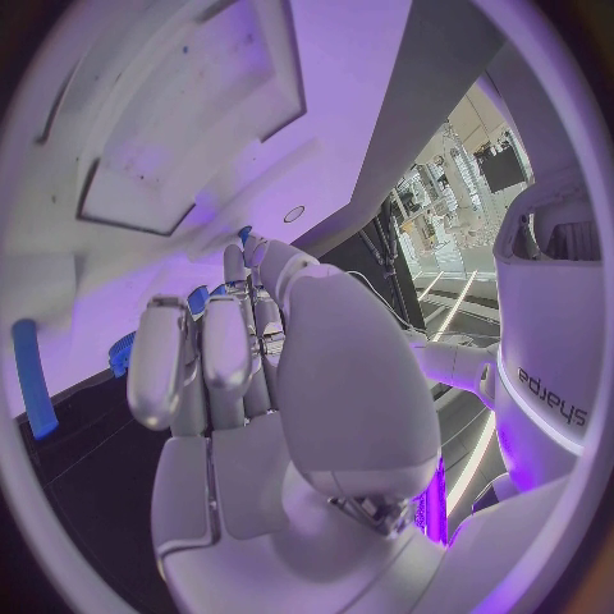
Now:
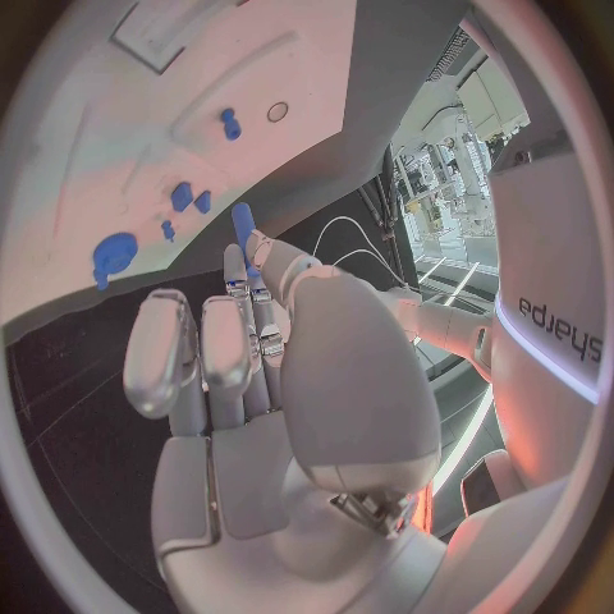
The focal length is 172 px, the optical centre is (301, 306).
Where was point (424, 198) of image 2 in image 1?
[417, 218]
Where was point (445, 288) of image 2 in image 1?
[445, 301]
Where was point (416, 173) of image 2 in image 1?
[408, 193]
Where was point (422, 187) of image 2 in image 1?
[415, 206]
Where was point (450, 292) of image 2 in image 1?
[451, 305]
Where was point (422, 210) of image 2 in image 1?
[417, 228]
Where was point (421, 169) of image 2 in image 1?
[412, 188]
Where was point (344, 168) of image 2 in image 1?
[347, 223]
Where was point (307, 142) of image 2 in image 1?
[317, 220]
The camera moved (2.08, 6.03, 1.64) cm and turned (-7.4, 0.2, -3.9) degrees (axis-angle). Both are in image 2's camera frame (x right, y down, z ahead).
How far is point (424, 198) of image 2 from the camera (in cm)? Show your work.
Same point in image 1: (417, 218)
Lens distortion: too large to triangulate
Depth by eye ≈ 209.3 cm
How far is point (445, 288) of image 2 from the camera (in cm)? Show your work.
Same point in image 1: (445, 301)
Lens distortion: too large to triangulate
Depth by eye ≈ 321.7 cm
